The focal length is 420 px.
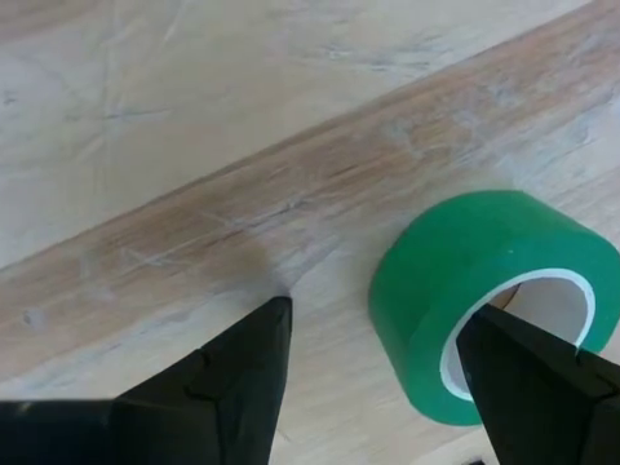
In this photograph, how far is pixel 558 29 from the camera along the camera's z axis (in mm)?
81

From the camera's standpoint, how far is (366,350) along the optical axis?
0.118 metres

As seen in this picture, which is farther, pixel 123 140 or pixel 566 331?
pixel 566 331

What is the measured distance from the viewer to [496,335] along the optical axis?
0.081 metres

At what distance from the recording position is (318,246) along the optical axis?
0.316ft

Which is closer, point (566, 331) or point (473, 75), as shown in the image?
point (473, 75)

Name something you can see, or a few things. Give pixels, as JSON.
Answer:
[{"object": "green tape roll", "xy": [495, 304]}]

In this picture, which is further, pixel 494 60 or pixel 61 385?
pixel 61 385

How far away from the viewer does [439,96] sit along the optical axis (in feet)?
0.274

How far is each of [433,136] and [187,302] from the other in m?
0.066

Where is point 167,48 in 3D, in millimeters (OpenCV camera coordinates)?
(-23, -30, 70)

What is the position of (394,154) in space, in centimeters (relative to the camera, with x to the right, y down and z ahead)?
(1.8, -1.7, 8.8)

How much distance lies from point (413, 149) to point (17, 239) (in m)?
0.080

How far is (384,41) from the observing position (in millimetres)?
76

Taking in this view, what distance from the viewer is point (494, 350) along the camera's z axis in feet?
0.268

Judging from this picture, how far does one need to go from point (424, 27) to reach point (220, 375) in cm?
7.0

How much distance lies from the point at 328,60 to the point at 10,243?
2.72 inches

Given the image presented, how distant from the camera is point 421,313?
8.9 centimetres
